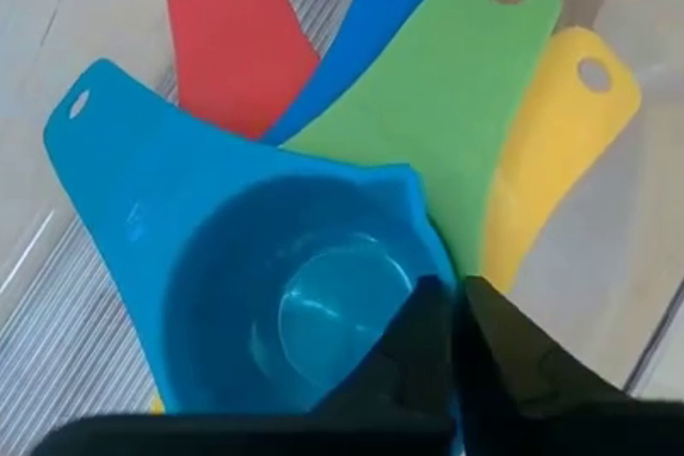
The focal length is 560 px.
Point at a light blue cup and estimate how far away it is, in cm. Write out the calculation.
Pixel: (267, 245)
Edge pixels: (114, 277), (353, 165)
Size in pixels = √((353 − 114)² + (277 − 165)²) = 264 px
True size ≈ 5.9 cm
Depth = focal length × true size / size in pixels = 560 × 5.9 / 264 = 12.5 cm
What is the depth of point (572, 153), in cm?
13.6
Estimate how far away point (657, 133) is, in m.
0.205
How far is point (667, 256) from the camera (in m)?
0.203
